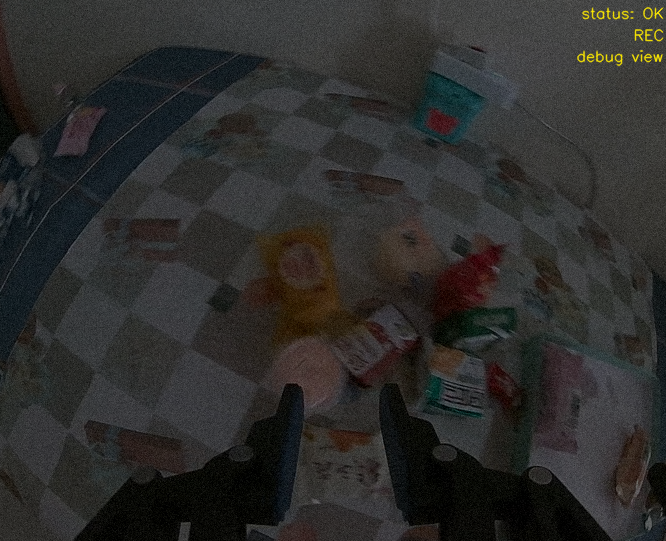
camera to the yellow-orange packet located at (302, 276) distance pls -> About 23.1 cm
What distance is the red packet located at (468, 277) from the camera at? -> About 23.6 cm
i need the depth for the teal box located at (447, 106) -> About 36.9 cm
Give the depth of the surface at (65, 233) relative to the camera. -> About 26.3 cm
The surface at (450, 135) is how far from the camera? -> About 40.8 cm
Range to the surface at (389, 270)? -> About 27.3 cm
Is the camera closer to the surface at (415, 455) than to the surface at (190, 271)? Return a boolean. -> True
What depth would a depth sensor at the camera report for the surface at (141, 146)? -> About 33.3 cm
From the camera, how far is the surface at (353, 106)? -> About 42.4 cm
